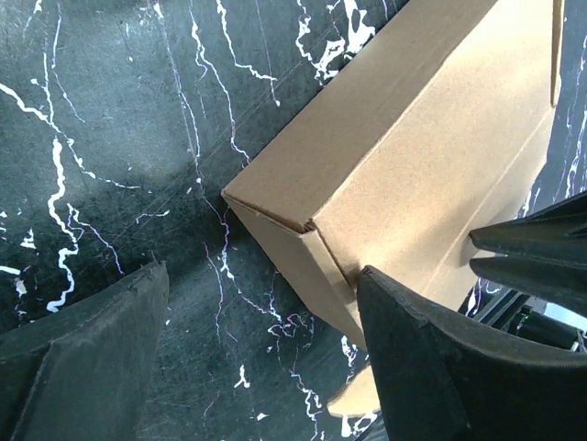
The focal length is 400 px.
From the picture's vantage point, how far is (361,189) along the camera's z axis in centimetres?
13.8

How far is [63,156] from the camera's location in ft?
0.385

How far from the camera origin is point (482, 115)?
0.186 meters

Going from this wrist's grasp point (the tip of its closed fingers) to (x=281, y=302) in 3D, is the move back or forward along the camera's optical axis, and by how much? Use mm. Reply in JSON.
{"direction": "forward", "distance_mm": 54}

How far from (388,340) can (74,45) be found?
0.412ft

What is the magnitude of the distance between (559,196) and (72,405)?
1.795ft

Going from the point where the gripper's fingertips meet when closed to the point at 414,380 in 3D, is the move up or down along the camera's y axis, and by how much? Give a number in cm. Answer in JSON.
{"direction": "down", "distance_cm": 2.0}

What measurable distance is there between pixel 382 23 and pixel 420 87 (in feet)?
0.226

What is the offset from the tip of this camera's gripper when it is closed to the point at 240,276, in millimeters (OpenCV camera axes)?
(-12, 6, 30)

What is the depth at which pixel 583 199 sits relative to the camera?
0.201m

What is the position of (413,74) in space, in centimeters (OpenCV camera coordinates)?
(4.6, -5.6, 15.6)

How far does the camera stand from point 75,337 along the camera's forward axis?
0.078m

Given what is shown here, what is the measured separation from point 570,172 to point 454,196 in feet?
1.281

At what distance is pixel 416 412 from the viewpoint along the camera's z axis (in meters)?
0.096

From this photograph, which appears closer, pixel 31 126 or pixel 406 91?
pixel 31 126

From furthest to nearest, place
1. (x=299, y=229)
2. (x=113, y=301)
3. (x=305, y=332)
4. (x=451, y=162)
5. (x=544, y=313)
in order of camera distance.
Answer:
1. (x=544, y=313)
2. (x=305, y=332)
3. (x=451, y=162)
4. (x=299, y=229)
5. (x=113, y=301)

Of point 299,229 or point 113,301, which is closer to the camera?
point 113,301

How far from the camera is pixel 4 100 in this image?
4.07 inches

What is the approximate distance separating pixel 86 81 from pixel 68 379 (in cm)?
8.7

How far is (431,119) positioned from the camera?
0.512 feet

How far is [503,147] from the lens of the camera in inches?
8.38

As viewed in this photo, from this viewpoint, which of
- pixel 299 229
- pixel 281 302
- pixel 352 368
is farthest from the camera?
pixel 352 368

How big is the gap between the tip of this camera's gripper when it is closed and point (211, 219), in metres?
0.031

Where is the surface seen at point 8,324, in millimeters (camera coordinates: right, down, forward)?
(-90, 33, 118)

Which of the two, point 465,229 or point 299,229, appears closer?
point 299,229

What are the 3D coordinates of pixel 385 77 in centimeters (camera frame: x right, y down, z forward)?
(3.7, -5.8, 16.4)

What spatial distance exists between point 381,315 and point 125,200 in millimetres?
93
